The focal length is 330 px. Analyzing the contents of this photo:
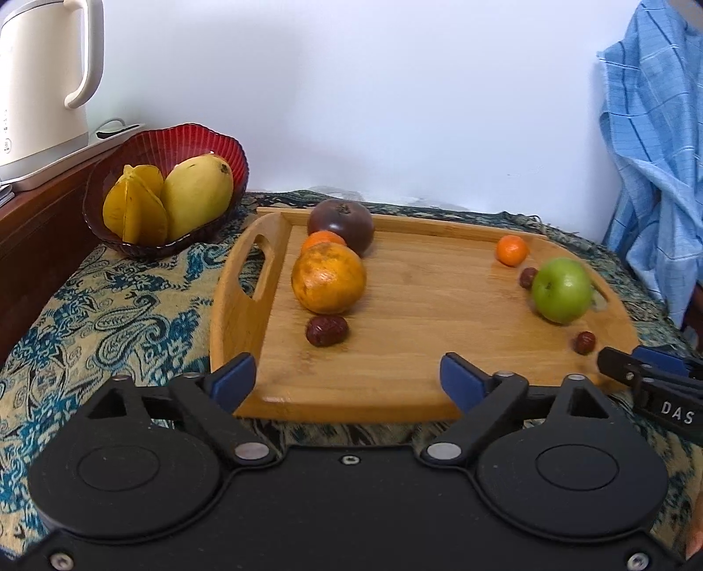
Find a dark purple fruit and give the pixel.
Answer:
(340,226)

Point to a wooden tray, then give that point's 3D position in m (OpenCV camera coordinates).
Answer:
[439,333], at (0.068, 0.043, 0.241)

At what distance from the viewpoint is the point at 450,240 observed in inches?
14.92

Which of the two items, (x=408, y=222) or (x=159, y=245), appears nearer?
(x=159, y=245)

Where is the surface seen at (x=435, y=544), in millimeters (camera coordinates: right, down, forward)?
(13, 41, 36)

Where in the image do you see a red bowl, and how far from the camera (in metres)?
[175,145], 0.387 metres

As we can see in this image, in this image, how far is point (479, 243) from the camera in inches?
14.99

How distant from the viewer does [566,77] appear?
1.443 ft

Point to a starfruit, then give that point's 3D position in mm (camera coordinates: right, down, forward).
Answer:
(135, 211), at (-206, -64, 263)

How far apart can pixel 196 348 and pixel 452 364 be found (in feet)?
0.550

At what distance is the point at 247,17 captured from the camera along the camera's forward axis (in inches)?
15.66

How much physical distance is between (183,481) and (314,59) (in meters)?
0.563

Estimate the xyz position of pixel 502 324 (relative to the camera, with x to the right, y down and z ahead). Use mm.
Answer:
(130, 40, 256)

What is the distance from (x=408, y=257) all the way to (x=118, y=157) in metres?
0.401

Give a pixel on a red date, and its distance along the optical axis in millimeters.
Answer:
(326, 330), 212 millimeters

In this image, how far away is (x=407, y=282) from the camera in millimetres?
295

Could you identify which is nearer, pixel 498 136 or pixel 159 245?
pixel 159 245

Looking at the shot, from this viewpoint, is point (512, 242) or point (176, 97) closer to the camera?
point (512, 242)

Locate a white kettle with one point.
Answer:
(44, 83)

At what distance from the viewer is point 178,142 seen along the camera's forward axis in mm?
388

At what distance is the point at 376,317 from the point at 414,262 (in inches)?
3.85

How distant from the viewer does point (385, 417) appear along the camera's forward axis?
171 millimetres

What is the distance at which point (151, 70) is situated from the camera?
1.403 ft
